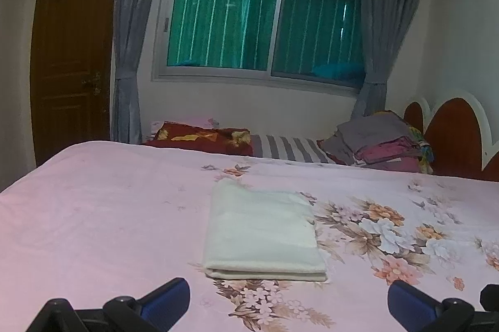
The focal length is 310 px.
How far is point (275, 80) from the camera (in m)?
2.12
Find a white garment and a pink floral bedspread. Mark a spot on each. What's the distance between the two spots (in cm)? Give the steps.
White garment: at (261, 235), depth ≈ 54.8 cm
Pink floral bedspread: at (109, 220), depth ≈ 52.1 cm
Difference in the image plane ≈ 30.1 cm
Depth difference = 54.8 − 52.1 = 2.7 cm
Total distance = √(difference in the image plane² + depth difference²) = √(30.1² + 2.7²) = 30.2 cm
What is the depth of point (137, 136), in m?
1.97
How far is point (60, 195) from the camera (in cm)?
55.7
